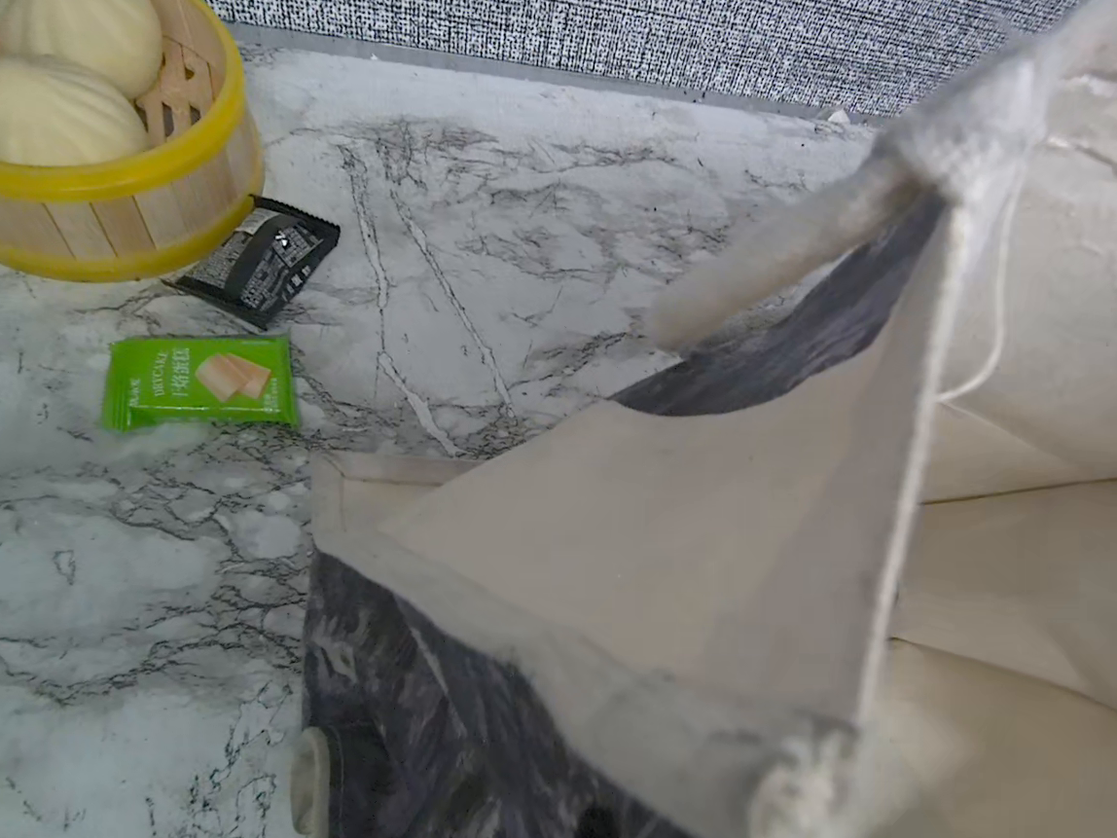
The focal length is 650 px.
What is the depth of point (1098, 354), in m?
0.17
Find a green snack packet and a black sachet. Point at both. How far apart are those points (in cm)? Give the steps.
Green snack packet: pixel (199, 381), depth ~ 31.9 cm
Black sachet: pixel (257, 266), depth ~ 34.5 cm
Difference in the image plane ~ 6.2 cm
Depth difference = 34.5 - 31.9 = 2.6 cm
Straight-line distance = sqrt(difference in the image plane**2 + depth difference**2) = sqrt(6.2**2 + 2.6**2) = 6.7 cm
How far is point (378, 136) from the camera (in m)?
0.43
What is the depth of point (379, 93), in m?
0.45
